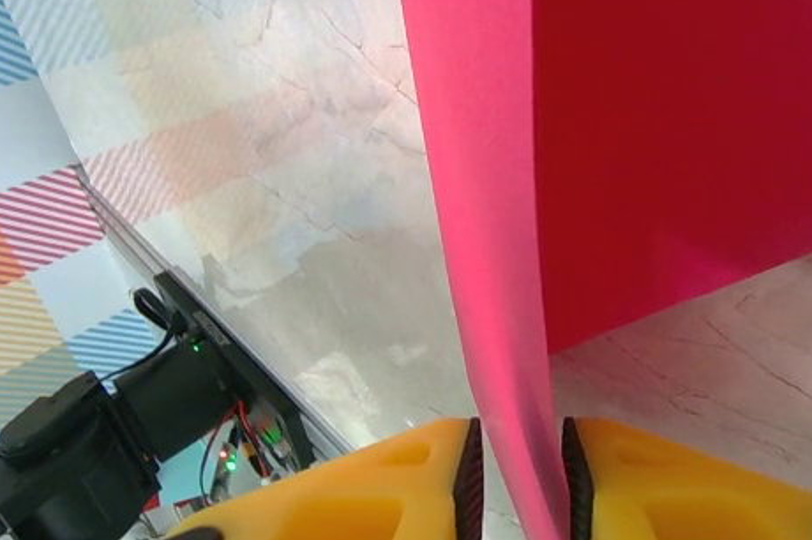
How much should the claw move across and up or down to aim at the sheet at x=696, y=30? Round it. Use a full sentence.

Aligning the claw with the sheet at x=696, y=30 in the gripper's own frame takes 1 inch to the right and 2 inches up.

